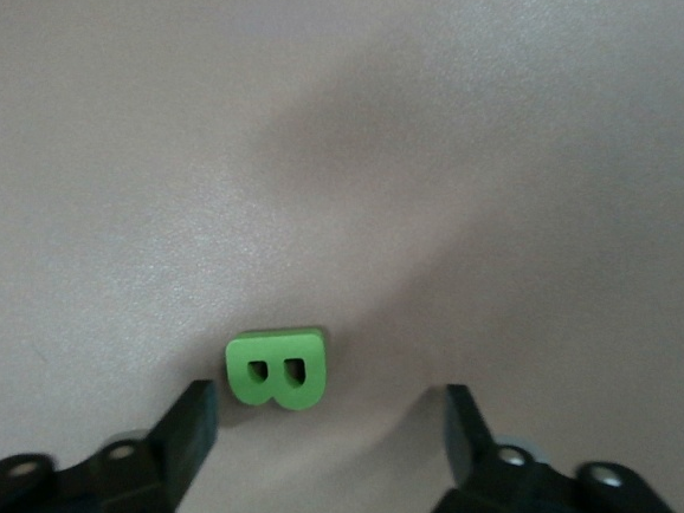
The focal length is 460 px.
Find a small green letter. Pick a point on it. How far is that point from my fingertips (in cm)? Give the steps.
Where the fingertips would meet: pixel (329, 411), depth ≈ 16.4 cm
Small green letter: pixel (275, 363), depth ≈ 14.6 cm
Forward = object depth - fingertip depth = 14.6 - 16.4 = -1.8 cm
Right of the fingertips ≈ -1.6 cm
Down from the fingertips ≈ -2.2 cm
Distance = √(forward² + right² + down²) = √((-1.8)² + (-1.6)² + (-2.2)²) = 3.3 cm
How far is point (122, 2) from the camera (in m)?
0.14
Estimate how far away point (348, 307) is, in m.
0.15
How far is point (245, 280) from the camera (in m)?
0.15
